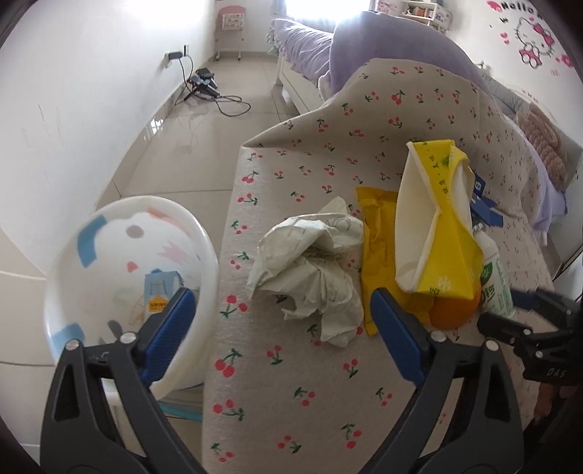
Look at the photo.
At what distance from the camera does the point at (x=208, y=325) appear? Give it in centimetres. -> The point at (x=208, y=325) sits about 12.2 centimetres away.
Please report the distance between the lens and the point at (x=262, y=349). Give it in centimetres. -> Looks like 11.7 centimetres.
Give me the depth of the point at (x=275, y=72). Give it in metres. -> Roughly 1.676 metres from the viewpoint.
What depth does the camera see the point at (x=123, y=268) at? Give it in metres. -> Roughly 0.225 metres from the viewpoint.
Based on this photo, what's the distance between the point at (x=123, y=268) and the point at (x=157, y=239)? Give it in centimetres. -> The distance is about 7.1 centimetres.
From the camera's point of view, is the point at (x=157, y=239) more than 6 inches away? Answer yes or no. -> Yes
